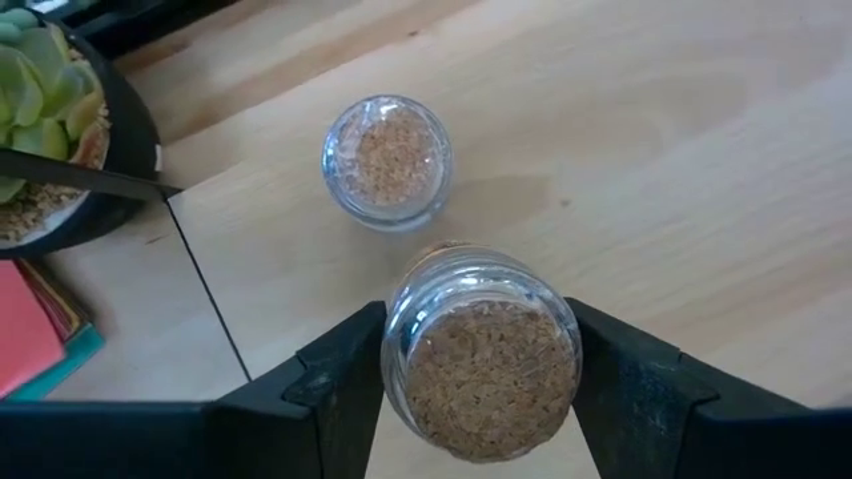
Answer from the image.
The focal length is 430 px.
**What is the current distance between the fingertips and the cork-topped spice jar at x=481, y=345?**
3.6 cm

